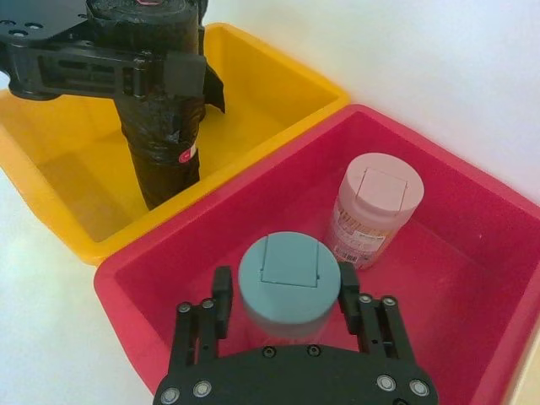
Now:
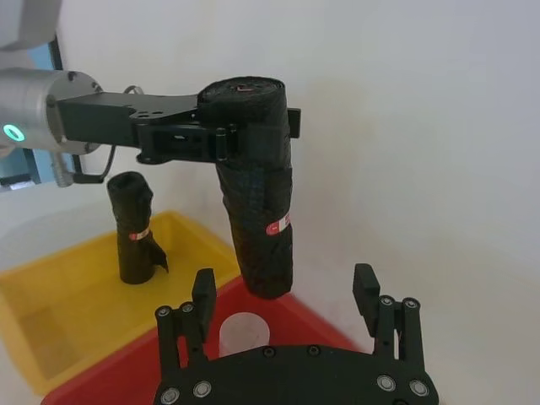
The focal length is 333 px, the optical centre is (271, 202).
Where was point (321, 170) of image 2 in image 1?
out of view
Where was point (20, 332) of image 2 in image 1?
[40, 175]
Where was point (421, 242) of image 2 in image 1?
out of view
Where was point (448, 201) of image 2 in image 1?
out of view
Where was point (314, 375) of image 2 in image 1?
on the gripper
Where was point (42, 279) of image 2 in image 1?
[56, 112]
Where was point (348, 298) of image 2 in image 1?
out of view
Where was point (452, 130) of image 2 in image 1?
out of view
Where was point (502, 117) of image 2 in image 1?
out of view
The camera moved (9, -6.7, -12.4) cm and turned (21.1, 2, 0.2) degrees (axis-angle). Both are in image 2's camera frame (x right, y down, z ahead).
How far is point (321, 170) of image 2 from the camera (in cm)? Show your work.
Same point in image 1: out of view, so can't triangulate
Depth ~ 31.8 cm
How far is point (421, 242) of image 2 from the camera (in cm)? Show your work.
Same point in image 1: out of view, so can't triangulate
Depth ~ 26.8 cm
